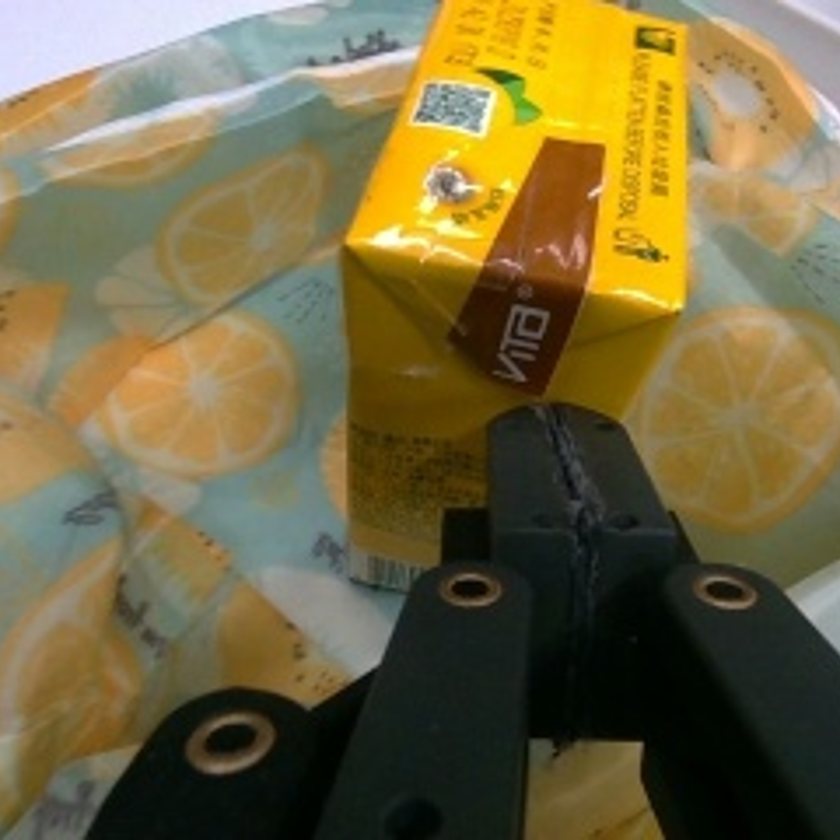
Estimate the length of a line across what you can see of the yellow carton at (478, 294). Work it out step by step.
Actual size: about 4.2 cm
Endpoints: (348, 294), (684, 294)
Apparent size = 684 - 348 = 336 px
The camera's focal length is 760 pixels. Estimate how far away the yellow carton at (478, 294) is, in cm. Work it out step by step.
Depth = focal length * actual size / apparent size = 760 * 4.2 / 336 = 9.5 cm
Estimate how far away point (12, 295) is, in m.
0.163
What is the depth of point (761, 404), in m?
0.155
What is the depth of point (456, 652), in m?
0.062
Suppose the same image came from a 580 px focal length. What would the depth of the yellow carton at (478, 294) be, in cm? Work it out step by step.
Depth = focal length * actual size / apparent size = 580 * 4.2 / 336 = 7.2 cm
